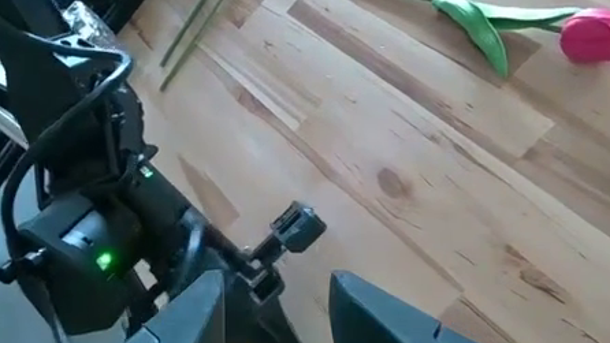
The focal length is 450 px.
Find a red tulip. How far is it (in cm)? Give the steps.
Location: (598, 33)
Opposite edges: (599, 8), (599, 62)
Span in pixels = 62 - 8 = 54 px
Physical span ~ 3.5 cm
Distance from the camera = focal length * physical span / span in pixels = 450 * 3.5 / 54 = 29.2 cm
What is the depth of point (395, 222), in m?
0.36
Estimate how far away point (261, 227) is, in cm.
42.8
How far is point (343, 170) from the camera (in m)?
0.40
